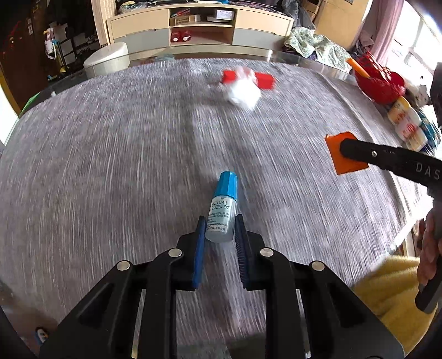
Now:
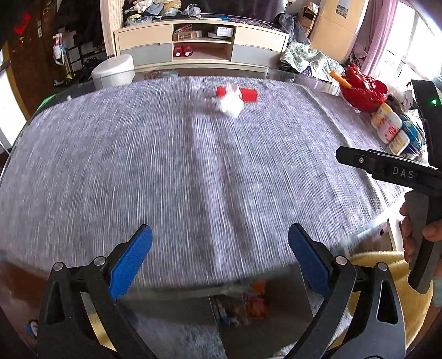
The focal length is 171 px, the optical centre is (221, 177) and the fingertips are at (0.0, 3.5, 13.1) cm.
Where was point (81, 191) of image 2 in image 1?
[57, 219]
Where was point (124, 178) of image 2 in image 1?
[104, 203]
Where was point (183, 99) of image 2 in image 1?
[180, 87]
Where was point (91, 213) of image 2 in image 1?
[70, 251]
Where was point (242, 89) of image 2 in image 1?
[256, 74]
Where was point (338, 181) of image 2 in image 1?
[369, 194]
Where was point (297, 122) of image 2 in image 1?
[322, 117]
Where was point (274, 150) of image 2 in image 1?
[301, 156]
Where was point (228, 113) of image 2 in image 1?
[241, 104]
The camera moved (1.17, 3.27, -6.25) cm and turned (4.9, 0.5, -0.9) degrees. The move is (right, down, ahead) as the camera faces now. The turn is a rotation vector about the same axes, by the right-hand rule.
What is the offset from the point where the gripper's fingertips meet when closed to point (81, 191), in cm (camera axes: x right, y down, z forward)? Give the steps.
Match in image 1: (57, 219)
Lens distortion: too large to triangulate
Estimated depth ≈ 16.6 cm
Right of the camera ≈ -18.2 cm
Down from the camera ≈ 1.8 cm
Offset = (right, down, depth) − fingertips = (-18.2, 1.8, 16.6) − (0.0, 3.5, 13.1) = (-18.2, -1.7, 3.5) cm
Between the fingers? no
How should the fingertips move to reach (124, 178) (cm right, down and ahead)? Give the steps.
Match in image 1: (104, 203)
Lens distortion: too large to triangulate
Estimated depth ≈ 18.7 cm
Right of the camera ≈ -12.1 cm
Down from the camera ≈ 0.0 cm
Offset = (right, down, depth) − fingertips = (-12.1, 0.0, 18.7) − (0.0, 3.5, 13.1) = (-12.1, -3.5, 5.6) cm
Between the fingers? no
